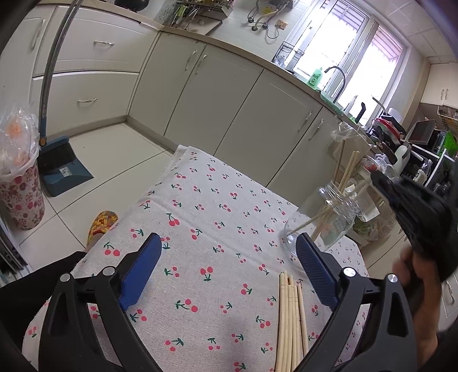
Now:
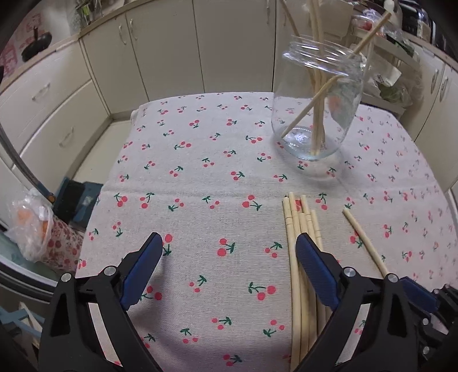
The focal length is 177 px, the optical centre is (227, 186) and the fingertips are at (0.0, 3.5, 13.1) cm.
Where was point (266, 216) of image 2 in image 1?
[270, 279]
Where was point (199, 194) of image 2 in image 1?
[234, 249]
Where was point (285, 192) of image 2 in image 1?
[281, 270]
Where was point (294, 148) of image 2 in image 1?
[290, 245]
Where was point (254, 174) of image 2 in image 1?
[267, 252]
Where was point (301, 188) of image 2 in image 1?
[290, 271]
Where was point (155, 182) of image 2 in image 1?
[203, 223]
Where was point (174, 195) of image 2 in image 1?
[217, 242]
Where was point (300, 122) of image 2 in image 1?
[299, 230]
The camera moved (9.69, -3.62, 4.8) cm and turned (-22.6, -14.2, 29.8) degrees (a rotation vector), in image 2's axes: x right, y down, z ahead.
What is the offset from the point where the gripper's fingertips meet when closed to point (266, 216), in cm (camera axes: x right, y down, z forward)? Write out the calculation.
In image 1: (270, 279)
Lens distortion: too large to triangulate
Depth by eye ≈ 13.9 cm
Right of the camera = (x - centre x) * depth / focal length = (266 - 227) * 13.9 / 177 = 3.1 cm
Down from the camera = (y - centre y) * depth / focal length = (216 - 186) * 13.9 / 177 = 2.4 cm
From the fingertips = (right, down, depth) - fingertips = (3.1, 2.4, 13.9) - (0.0, 3.5, 13.1) = (3.1, -1.1, 0.8) cm
Between the fingers? maybe
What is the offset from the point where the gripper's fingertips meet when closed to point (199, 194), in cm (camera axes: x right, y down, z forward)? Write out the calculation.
In image 1: (234, 249)
Lens distortion: small
Corrected for the turn = (234, 249) rotated by (22.6, 14.2, -29.8) degrees = (290, 158)
Shift in x = 290 - 199 = 91 px
Pixels from centre = 290 - 227 = 63 px
Depth = (focal length * move right - pixels from centre * move ahead) / shift = (177 * 9.69 - 63 * 4.8) / 91 = (1715.13 - 302.4) / 91 = 1412.73 / 91 = 15.5 cm
Right of the camera = (x - centre x) * depth / focal length = (199 - 227) * 15.5 / 177 = -2.5 cm
Down from the camera = (y - centre y) * depth / focal length = (194 - 186) * 15.5 / 177 = 0.7 cm
From the fingertips = (right, down, depth) - fingertips = (-2.5, 0.7, 15.5) - (0.0, 3.5, 13.1) = (-2.5, -2.8, 2.4) cm
Between the fingers? no
